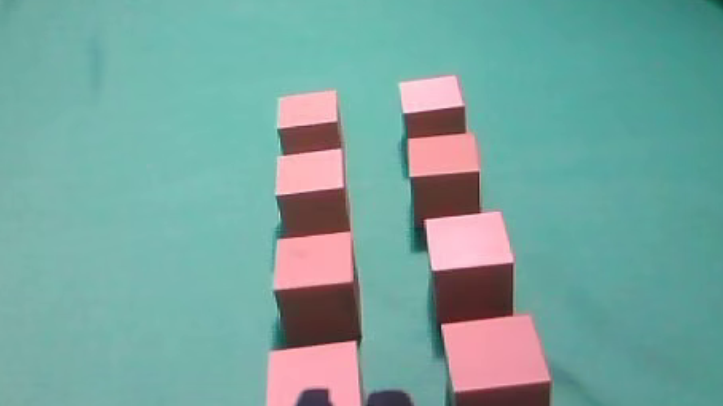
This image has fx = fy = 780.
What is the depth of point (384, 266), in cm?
32.3
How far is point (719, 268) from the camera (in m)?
0.301
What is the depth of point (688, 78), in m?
0.416
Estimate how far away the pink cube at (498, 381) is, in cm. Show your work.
Real size ~ 2.9 cm
Edges: (453, 388), (547, 374)
Size in the image = sqrt((547 - 453)**2 + (388 - 374)**2) = 95 px
Distance from the camera = focal length * real size / size in the image = 780 * 2.9 / 95 = 23.8 cm
